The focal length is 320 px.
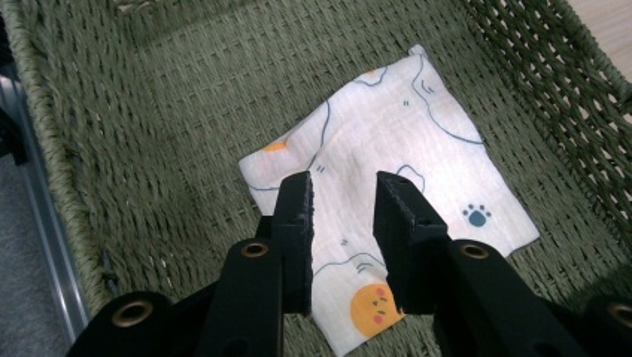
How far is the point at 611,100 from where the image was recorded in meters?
0.18

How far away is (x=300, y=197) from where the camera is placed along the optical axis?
89 mm

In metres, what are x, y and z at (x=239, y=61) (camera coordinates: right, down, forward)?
(-0.061, -0.093, 0.257)

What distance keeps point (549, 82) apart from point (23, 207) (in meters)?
0.38

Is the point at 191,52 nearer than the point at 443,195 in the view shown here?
No

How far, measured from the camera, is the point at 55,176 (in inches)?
4.68

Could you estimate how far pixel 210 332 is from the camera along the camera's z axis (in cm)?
5.0

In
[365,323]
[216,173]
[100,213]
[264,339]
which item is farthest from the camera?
[216,173]

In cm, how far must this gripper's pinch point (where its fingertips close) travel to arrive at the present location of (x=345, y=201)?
9.7

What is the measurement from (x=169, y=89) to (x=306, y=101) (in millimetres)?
109

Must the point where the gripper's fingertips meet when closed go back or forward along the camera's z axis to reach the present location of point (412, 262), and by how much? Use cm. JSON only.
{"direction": "back", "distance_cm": 3.7}

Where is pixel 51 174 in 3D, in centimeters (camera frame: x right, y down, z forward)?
(-9.8, -0.2, 11.9)

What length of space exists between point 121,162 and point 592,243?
0.29 m

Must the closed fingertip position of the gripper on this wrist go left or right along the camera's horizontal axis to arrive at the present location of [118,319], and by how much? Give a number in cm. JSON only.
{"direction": "left", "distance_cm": 4.4}

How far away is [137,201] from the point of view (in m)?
0.16

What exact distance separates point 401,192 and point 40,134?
0.441 ft

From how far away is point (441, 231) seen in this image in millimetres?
74

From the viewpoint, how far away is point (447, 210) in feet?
0.68

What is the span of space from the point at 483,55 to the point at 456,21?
0.115ft

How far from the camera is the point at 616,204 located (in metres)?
0.21

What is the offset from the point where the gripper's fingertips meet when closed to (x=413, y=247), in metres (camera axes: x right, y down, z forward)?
(0.013, 0.009, -0.038)

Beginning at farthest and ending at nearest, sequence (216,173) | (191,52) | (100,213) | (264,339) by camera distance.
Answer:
(191,52)
(216,173)
(100,213)
(264,339)

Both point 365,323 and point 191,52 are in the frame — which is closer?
point 365,323

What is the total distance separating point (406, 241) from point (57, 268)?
25.9 cm

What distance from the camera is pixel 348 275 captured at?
204 mm

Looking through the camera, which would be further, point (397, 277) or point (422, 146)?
point (422, 146)

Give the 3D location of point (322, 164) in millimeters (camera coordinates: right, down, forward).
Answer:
(4, -10, 214)
